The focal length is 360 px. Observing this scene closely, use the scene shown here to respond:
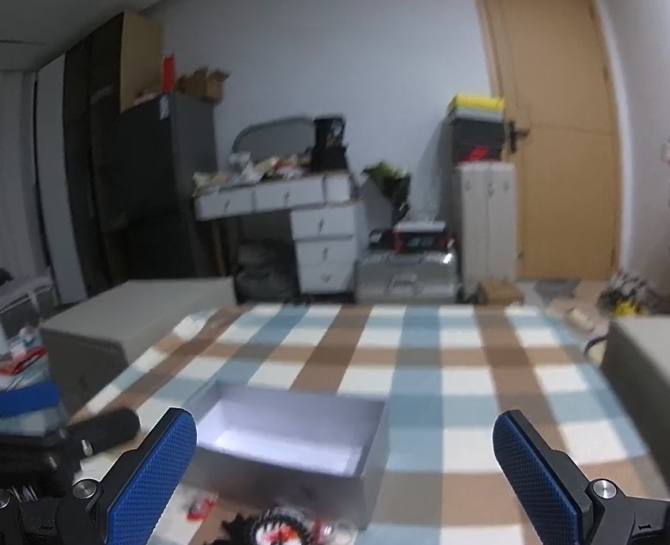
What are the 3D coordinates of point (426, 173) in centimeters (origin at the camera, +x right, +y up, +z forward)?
(55.5, 61.7, 208.1)

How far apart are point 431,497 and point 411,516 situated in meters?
0.027

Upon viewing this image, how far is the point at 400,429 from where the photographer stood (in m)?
0.333

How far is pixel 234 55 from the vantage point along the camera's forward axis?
214.1cm

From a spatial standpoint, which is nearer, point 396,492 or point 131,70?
point 396,492

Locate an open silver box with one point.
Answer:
(291, 456)

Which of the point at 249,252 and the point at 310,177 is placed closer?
the point at 310,177

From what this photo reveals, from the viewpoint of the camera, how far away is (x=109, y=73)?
1927 millimetres

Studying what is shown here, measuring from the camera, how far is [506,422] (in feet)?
0.308

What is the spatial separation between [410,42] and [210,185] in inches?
59.97

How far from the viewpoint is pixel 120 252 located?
7.428 ft

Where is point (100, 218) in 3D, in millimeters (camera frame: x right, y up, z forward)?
(-1770, 453, 2251)

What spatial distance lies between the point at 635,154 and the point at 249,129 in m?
2.563

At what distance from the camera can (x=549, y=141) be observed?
1.837 m

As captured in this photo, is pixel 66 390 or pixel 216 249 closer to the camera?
pixel 66 390

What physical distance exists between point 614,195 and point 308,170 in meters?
1.980

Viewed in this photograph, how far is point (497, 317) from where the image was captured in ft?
1.900

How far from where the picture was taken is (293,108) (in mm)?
2159
